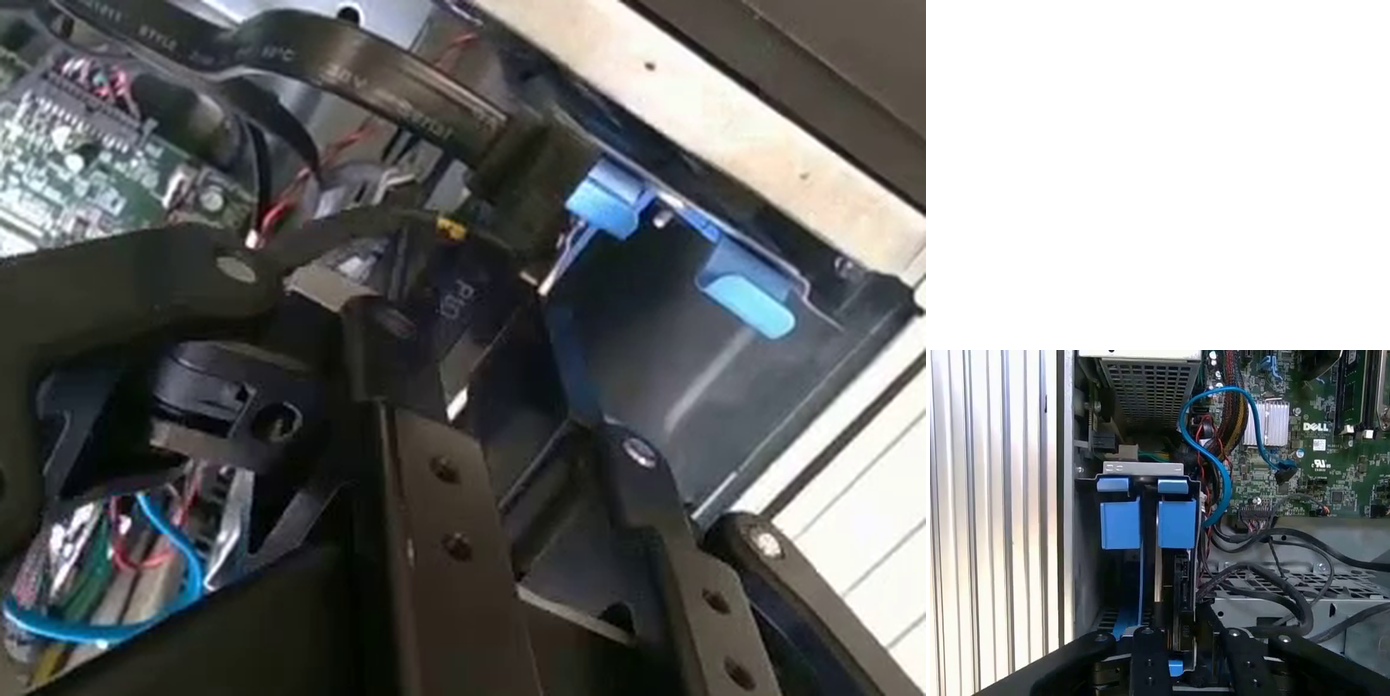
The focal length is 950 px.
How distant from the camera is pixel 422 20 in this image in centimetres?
18.9

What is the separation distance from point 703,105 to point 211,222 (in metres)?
0.197

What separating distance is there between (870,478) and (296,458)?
0.313 m

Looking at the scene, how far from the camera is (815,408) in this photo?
0.158 metres

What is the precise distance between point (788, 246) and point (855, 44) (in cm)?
3.8

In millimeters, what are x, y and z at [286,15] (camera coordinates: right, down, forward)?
(-20, -37, 104)

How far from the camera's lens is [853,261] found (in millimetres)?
141

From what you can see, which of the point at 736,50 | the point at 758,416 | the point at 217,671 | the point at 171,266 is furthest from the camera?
the point at 758,416

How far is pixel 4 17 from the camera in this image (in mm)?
268

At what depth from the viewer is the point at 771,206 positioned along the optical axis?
13.7cm

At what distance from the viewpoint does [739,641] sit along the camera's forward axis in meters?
0.091

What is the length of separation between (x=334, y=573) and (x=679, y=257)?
6.48 inches

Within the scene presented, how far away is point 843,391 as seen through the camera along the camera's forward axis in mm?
155

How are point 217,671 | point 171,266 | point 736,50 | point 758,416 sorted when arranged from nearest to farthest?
point 217,671 → point 171,266 → point 736,50 → point 758,416

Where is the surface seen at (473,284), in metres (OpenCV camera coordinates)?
(0.001, -0.010, 0.147)

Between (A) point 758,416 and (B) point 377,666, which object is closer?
(B) point 377,666

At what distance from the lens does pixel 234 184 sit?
0.287 meters

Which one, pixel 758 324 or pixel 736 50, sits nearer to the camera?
pixel 736 50

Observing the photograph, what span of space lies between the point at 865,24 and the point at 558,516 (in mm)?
75

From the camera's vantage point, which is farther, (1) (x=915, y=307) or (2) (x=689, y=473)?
(2) (x=689, y=473)

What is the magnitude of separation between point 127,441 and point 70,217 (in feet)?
0.702

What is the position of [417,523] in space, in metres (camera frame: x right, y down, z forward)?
(-0.004, 0.016, 0.085)

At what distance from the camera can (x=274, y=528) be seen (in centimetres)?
10.8
